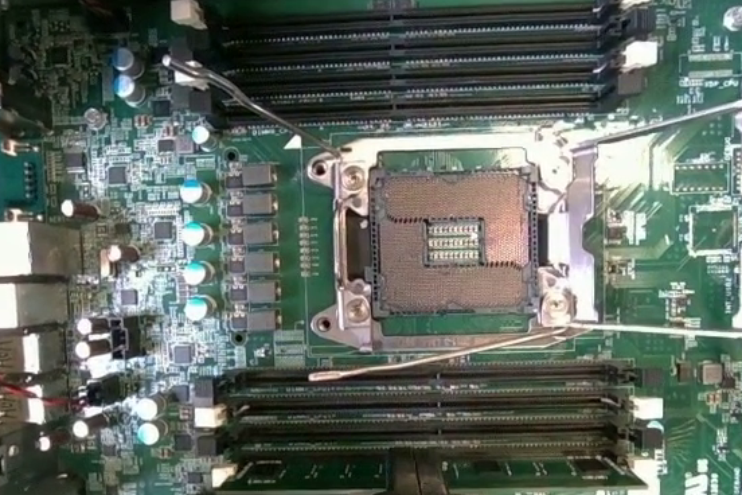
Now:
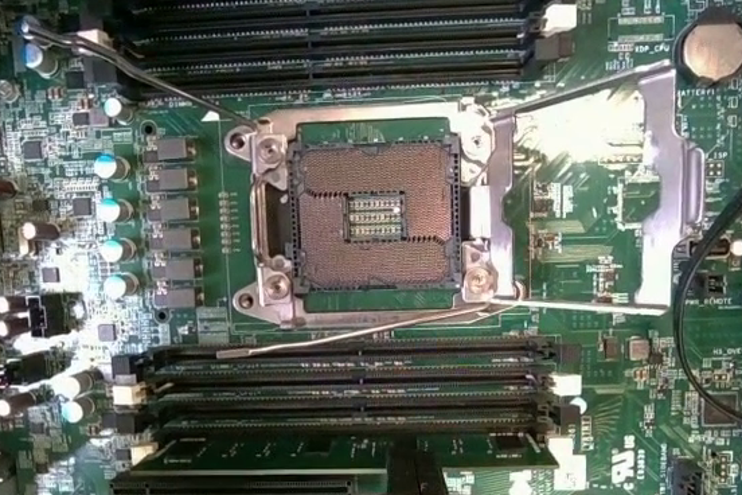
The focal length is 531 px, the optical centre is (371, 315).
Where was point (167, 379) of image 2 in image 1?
[244, 402]
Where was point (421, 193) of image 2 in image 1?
[499, 219]
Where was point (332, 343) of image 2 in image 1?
[409, 367]
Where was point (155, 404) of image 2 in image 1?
[233, 426]
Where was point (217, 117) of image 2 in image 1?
[299, 145]
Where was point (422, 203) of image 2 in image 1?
[501, 230]
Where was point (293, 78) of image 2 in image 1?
[376, 109]
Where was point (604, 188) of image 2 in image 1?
[676, 217]
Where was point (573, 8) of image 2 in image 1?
[653, 45]
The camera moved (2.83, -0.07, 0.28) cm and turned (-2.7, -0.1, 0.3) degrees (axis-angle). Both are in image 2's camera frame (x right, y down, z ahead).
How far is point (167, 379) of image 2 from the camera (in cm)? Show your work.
In image 1: (244, 402)
Lens distortion: small
With the camera's turn undone = (244, 402) rotated by (2.7, 0.1, -0.3) degrees = (246, 377)
Shift in x = 246 - 167 = 79 px
Pixels from centre = 246 - 371 = -125 px
Depth = (focal length × move right - pixels from centre × move ahead) / shift = (531 × 2.83 - (-125) × 0.28) / 79 = (1502.73 - (-35)) / 79 = 1537.73 / 79 = 19.5 cm
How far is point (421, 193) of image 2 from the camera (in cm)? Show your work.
In image 1: (499, 219)
Lens distortion: small
With the camera's turn undone = (499, 219) rotated by (2.7, 0.1, -0.3) degrees = (501, 192)
Shift in x = 501 - 421 = 80 px
Pixels from centre = 501 - 371 = 130 px
Depth = (focal length × move right - pixels from centre × move ahead) / shift = (531 × 2.83 - 130 × 0.28) / 80 = (1502.73 - 36.4) / 80 = 1466.33 / 80 = 18.3 cm
